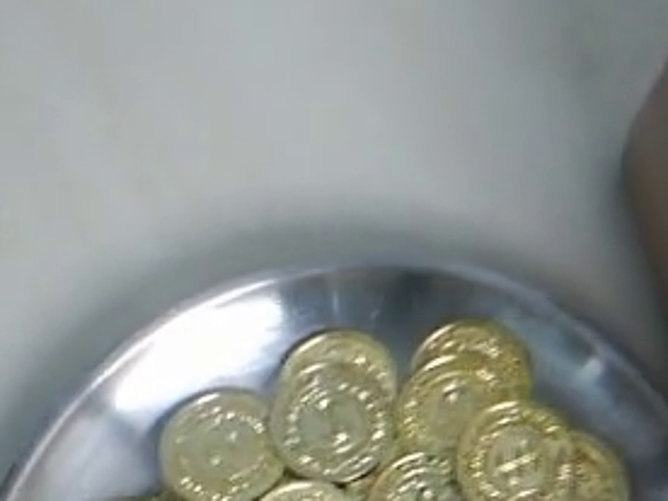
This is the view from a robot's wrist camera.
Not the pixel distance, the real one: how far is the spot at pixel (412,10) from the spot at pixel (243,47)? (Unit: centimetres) Best guess: 5 centimeters.
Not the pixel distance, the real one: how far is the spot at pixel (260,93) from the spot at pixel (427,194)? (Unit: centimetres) Best guess: 6 centimeters.
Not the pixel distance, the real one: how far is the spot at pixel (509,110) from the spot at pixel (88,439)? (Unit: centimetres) Best guess: 15 centimeters.
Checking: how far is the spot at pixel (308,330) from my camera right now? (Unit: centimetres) It's about 33 centimeters away.
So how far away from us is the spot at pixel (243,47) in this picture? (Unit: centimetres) The depth is 37 centimeters.
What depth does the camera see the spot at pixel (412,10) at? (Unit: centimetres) 37 centimeters.
